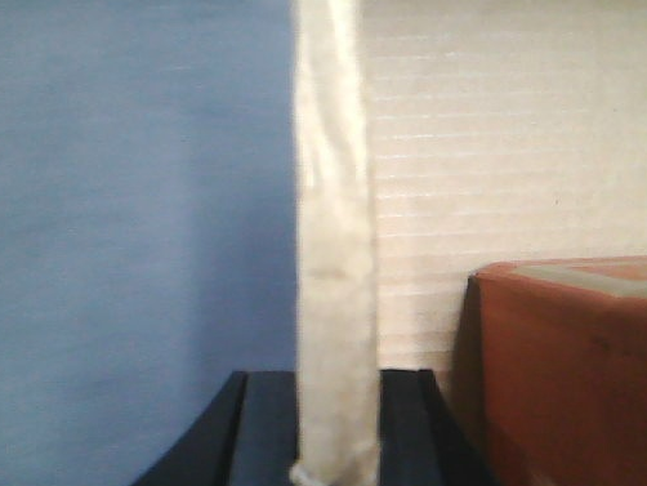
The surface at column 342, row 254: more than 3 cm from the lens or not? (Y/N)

Y

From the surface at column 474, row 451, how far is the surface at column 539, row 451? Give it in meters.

It's about 0.078 m.

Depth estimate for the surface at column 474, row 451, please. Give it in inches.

I'd say 3.4 in.

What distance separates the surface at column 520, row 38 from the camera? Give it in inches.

Estimated at 10.1 in.

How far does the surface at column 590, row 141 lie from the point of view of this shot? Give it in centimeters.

Depth: 25.8 cm.

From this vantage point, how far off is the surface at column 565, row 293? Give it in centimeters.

Its depth is about 13.4 cm.

